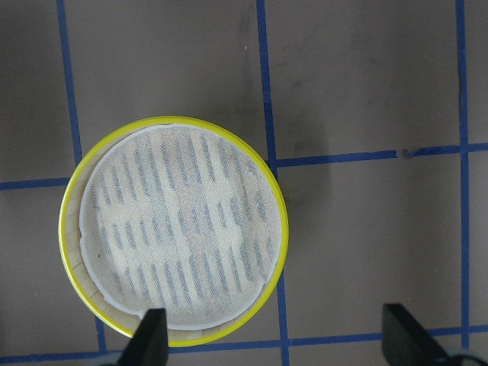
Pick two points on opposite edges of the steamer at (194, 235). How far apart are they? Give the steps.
Real span ≈ 22.1 cm
Edge pixels: (62, 204), (285, 257)
Span in pixels = sqrt((285 - 62)^2 + (257 - 204)^2) = 229 px
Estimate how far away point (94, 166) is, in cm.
34.8
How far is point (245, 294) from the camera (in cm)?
37.7
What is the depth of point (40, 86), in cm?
44.0
